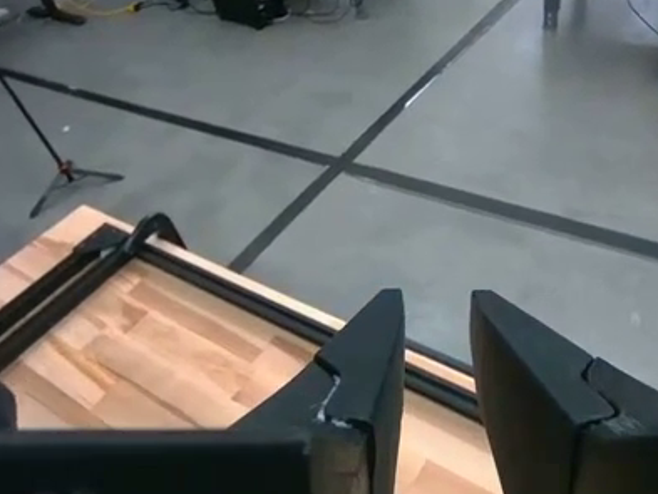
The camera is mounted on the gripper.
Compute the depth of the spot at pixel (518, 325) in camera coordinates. 0.09 metres
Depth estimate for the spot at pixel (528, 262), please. 1.78 metres
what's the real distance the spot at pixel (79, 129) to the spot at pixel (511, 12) 2.55 metres
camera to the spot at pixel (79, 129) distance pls 3.10 metres
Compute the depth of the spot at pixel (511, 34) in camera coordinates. 2.93 metres
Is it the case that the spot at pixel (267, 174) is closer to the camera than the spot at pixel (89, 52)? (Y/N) Y
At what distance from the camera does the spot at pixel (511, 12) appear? 3.12 metres
